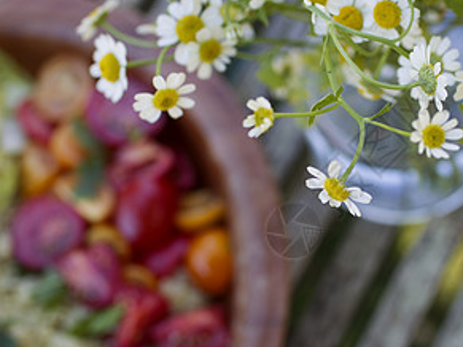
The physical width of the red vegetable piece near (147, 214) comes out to 23 millimeters.
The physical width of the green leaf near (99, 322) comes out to 9 millimeters.
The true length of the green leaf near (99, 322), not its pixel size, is 22 millimeters.
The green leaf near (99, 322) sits 432 millimeters from the camera.
